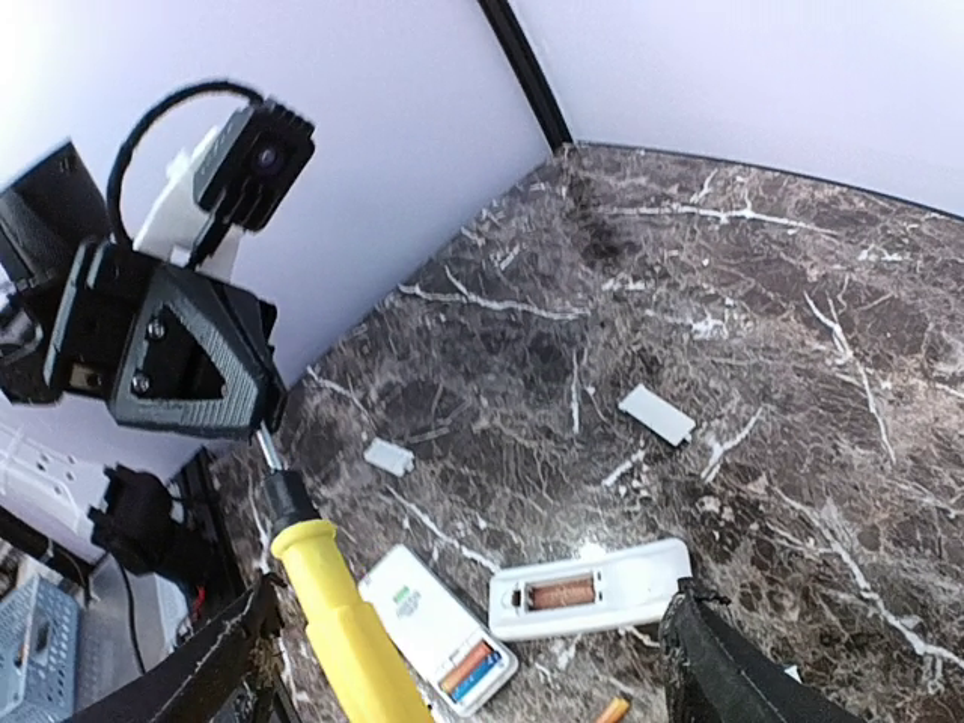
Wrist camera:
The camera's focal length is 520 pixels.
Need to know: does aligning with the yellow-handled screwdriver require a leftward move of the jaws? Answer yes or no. yes
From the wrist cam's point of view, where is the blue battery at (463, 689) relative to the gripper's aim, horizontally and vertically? 0.1 inches left, then 8.7 inches down
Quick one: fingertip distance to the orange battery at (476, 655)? about 9.6 inches
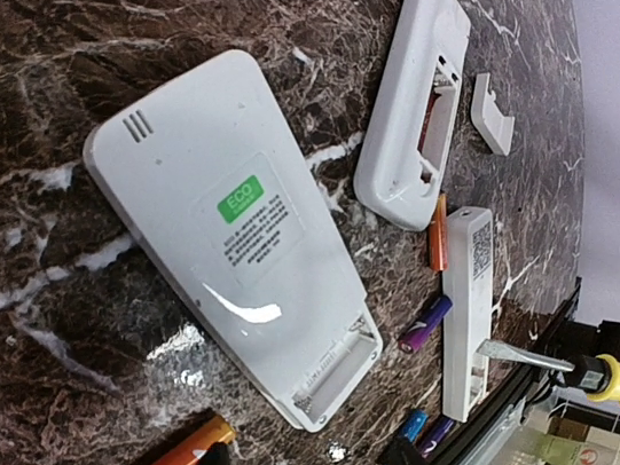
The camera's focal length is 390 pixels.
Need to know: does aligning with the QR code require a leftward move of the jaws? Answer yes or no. no
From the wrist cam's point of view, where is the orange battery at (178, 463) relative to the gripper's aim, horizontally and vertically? 1.7 inches left, then 1.0 inches down
